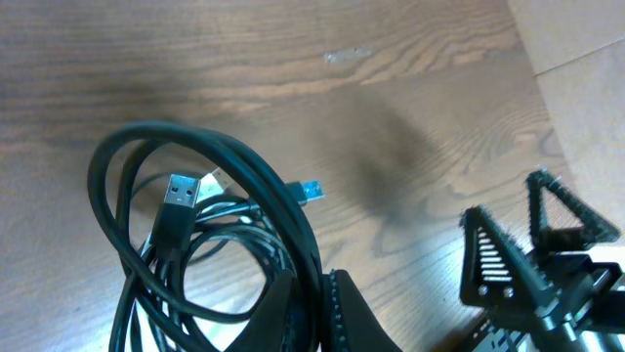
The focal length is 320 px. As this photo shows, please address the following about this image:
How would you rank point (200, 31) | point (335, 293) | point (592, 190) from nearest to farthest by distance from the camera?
point (335, 293) → point (200, 31) → point (592, 190)

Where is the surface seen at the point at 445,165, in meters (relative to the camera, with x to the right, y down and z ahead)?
(0.206, -0.017, 0.497)

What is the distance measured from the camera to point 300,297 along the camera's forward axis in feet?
0.28

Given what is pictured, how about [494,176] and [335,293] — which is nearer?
[335,293]

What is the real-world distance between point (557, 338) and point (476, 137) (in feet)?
1.28

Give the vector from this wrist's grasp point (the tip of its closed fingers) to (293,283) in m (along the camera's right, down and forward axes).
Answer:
(-0.005, -0.005, -0.009)

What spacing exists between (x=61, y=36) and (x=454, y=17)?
594 millimetres

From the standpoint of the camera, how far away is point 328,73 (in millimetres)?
412

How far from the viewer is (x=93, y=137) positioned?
27.4cm

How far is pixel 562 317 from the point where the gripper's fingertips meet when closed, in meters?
0.21

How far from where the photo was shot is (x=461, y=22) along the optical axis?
0.59 meters

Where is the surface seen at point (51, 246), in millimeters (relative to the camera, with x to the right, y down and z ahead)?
(-209, 56, 248)

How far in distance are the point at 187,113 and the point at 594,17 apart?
2.470 feet

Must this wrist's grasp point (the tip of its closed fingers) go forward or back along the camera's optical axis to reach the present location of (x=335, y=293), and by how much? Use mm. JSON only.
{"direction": "back", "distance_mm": 17}

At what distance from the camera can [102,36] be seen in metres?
0.29

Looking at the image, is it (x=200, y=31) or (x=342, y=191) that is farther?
(x=342, y=191)

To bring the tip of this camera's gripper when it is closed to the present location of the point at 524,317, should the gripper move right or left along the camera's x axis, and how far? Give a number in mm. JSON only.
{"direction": "right", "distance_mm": 143}

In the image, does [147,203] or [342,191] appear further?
[342,191]

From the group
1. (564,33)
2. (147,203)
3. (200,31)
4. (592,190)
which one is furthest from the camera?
(592,190)

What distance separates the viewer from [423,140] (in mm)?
481

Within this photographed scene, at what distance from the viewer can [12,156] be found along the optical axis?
246mm

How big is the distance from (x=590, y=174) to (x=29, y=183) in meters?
0.93

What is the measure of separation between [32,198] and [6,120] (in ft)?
0.21

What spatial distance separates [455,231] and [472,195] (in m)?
0.08

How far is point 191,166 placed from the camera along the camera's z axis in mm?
307

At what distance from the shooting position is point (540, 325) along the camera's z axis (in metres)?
0.21

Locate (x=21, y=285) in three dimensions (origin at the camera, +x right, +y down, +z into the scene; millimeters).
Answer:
(-220, 81, 236)
